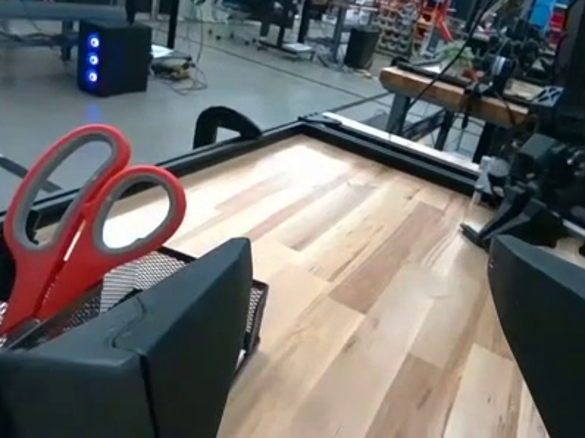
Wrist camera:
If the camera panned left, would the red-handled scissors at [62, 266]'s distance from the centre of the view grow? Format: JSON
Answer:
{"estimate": "no"}
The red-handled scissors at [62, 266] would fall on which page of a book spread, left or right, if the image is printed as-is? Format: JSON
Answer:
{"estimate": "left"}
